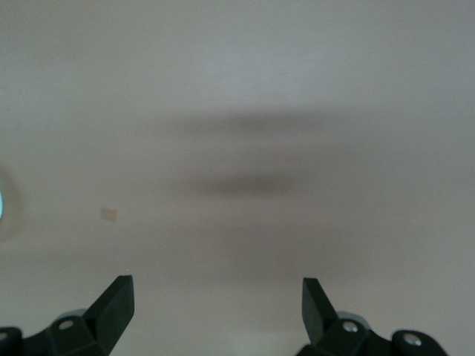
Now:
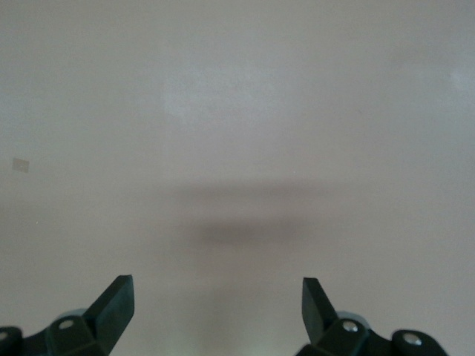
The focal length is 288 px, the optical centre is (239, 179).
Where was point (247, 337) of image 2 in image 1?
out of view
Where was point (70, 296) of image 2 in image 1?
[164, 337]
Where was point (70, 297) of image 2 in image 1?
[165, 338]
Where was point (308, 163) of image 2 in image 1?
[433, 210]
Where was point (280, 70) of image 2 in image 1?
[410, 102]
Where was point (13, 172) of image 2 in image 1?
[103, 221]
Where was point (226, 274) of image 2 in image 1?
hidden
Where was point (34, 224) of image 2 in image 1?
[126, 271]
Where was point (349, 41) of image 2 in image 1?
out of view
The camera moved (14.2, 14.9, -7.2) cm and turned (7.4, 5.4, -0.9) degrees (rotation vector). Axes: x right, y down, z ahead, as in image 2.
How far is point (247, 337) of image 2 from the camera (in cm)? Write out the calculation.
Match in image 1: out of view, so can't triangulate
Depth: about 61.2 cm
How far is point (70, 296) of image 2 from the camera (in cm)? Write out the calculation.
Match in image 1: (164, 337)
Lens distortion: small
With the camera's turn undone = (164, 337) rotated by (-7.4, -5.4, 0.9) degrees = (123, 394)
Parallax in y = 394 - 296 = 98 px
Pixels from centre = 394 - 179 = 215 px
Depth = (focal length * move down - pixels from centre * move ahead) / parallax = (288 * 14.9 - 215 * (-7.2)) / 98 = (4291.2 - (-1548)) / 98 = 5839.2 / 98 = 59.6 cm
